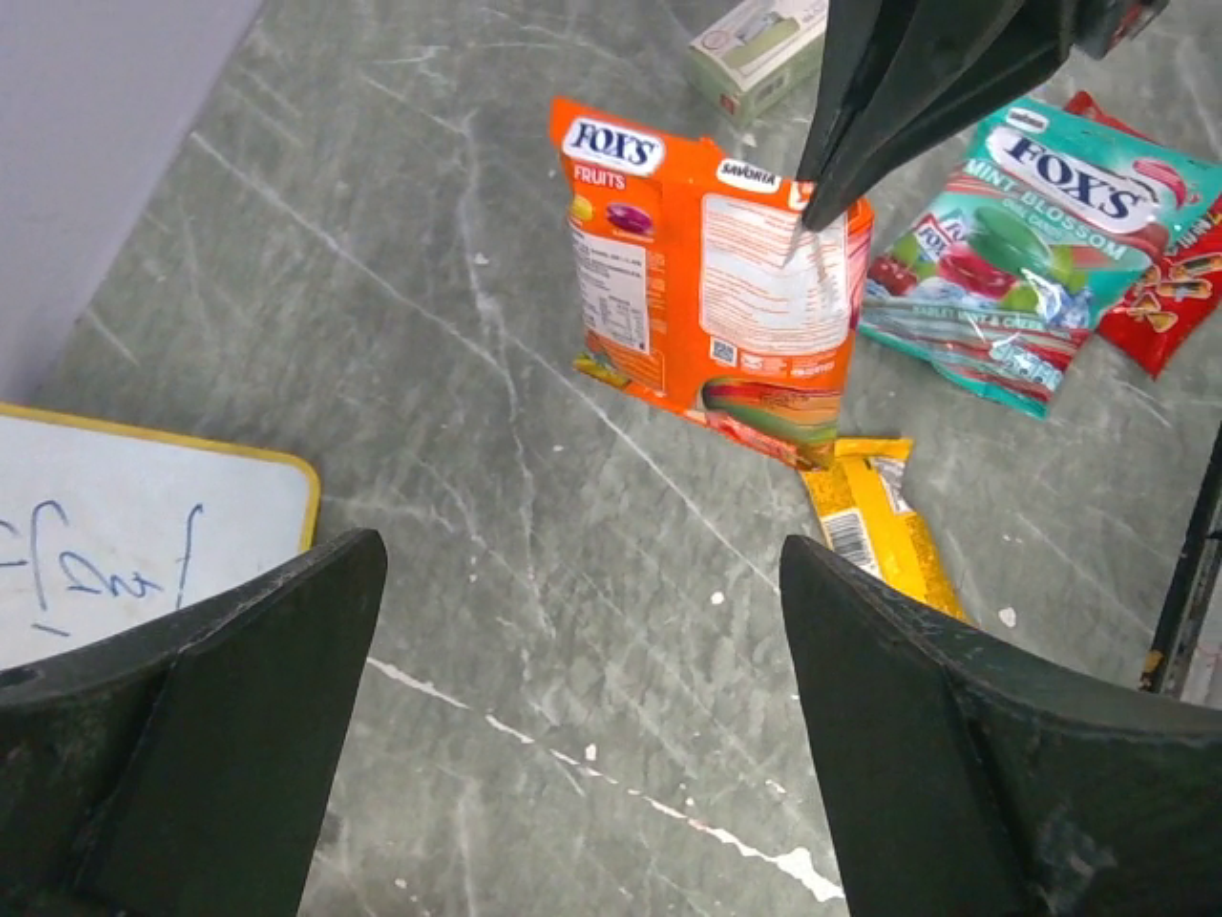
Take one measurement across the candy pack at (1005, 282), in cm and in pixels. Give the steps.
True span ≈ 16.9 cm
Opposite edges: (938, 370), (1121, 132)
Span in pixels = sqrt((1121 - 938)^2 + (370 - 132)^2) = 300 px
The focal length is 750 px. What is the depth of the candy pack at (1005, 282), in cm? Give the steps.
Depth = focal length * true span / span in pixels = 750 * 16.9 / 300 = 42.2 cm
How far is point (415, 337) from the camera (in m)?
0.490
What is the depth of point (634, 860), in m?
0.406
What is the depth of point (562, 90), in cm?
51.9
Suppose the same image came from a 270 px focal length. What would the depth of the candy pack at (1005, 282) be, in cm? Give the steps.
Depth = focal length * true span / span in pixels = 270 * 16.9 / 300 = 15.2 cm
